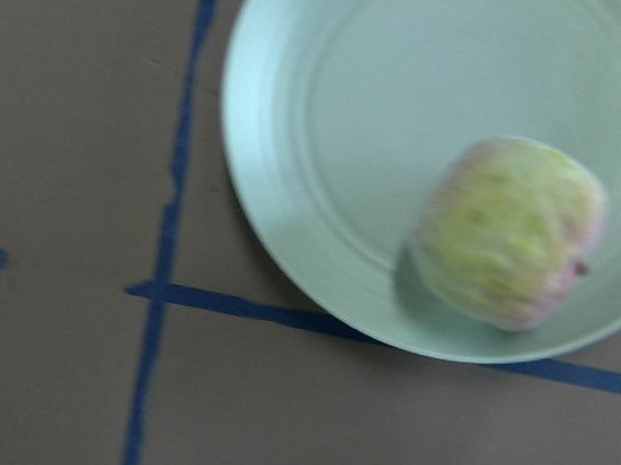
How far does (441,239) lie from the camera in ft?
0.751

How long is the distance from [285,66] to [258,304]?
122mm

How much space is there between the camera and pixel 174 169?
1.012 feet

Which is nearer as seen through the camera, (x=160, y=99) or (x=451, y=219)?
(x=451, y=219)

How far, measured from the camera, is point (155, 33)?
0.310 metres

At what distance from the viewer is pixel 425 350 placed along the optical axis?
0.858ft

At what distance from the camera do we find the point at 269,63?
0.933ft

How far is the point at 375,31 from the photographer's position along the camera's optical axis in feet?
0.950

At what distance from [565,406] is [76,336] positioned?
10.03 inches

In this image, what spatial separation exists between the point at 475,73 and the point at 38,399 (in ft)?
0.943

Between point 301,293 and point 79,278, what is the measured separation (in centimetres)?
12.2

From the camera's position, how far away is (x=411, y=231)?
0.288 metres

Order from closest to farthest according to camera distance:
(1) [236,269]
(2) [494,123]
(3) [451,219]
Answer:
(3) [451,219] < (2) [494,123] < (1) [236,269]

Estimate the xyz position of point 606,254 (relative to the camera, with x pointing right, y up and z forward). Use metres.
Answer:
(0.138, -0.010, 0.268)

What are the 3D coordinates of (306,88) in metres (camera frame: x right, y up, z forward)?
(-0.002, 0.073, 0.291)

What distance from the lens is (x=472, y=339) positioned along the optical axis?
0.264 m

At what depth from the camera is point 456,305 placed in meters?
0.239

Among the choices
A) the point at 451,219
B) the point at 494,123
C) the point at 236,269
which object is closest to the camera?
the point at 451,219

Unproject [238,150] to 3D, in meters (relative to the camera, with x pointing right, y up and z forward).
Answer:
(-0.035, 0.039, 0.275)

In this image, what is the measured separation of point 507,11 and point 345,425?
0.223 meters

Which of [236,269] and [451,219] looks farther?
[236,269]

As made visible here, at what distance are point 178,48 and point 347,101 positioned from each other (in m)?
0.097

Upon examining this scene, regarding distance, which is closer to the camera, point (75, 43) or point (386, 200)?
point (386, 200)
